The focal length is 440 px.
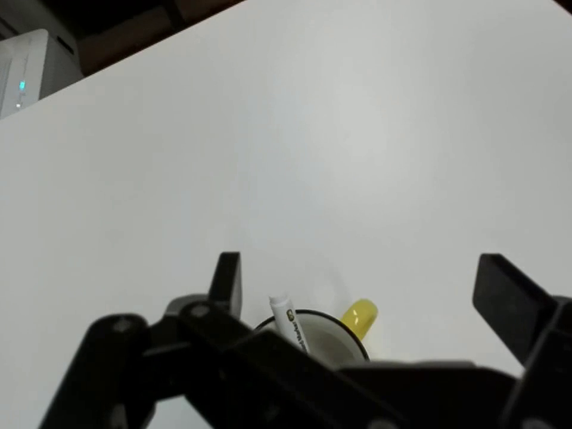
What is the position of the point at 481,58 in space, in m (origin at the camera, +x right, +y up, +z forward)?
(0.215, 0.173, 0.488)

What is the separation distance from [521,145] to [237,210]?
29.1 cm

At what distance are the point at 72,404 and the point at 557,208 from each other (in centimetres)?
42.9

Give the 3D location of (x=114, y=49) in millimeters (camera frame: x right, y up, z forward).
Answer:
(-707, 677, 1789)

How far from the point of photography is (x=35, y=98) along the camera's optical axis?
959 millimetres

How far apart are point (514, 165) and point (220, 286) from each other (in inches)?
15.19

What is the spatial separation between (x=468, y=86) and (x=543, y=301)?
0.404 m

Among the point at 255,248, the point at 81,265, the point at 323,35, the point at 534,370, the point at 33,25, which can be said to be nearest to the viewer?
the point at 534,370

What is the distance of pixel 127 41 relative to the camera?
5.886 ft

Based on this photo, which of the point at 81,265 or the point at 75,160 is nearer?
the point at 81,265

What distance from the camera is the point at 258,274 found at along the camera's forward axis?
425mm

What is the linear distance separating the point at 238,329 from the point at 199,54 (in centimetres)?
54.2

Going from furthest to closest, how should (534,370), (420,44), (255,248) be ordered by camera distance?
(420,44)
(255,248)
(534,370)

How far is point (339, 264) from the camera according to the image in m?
0.414

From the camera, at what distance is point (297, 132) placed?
493mm

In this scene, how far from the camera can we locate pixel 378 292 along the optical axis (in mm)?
395

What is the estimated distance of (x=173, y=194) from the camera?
48.9 cm

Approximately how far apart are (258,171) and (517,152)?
0.856 ft

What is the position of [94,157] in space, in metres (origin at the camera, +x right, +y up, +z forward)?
(-0.237, 0.071, 0.537)

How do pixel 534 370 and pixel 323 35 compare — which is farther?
pixel 323 35

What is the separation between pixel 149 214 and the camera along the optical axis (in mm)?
483

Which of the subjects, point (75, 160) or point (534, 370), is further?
point (75, 160)

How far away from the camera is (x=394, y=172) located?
44.7cm
